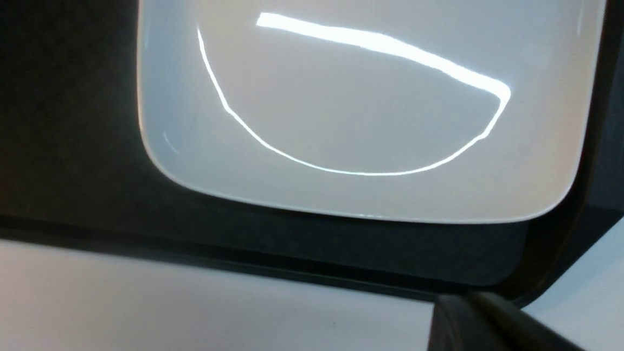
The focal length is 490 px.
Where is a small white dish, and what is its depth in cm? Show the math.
Location: (374, 109)
Edge pixels: (139, 111), (587, 111)
Size in the image = 587 − 139 = 448 px
True size ≈ 24.4 cm
Depth = focal length × true size / size in the image = 490 × 24.4 / 448 = 26.7 cm
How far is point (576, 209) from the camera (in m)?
0.267
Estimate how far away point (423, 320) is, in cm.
28.6
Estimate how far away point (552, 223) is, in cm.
27.4
